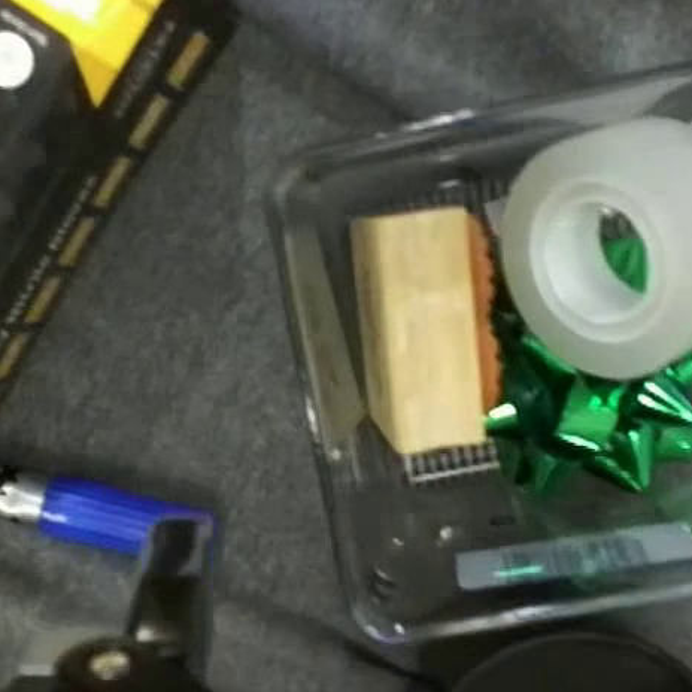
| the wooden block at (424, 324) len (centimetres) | 5.3 |
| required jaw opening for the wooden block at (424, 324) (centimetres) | 3.0 |
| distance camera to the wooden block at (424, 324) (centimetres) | 24.5 |
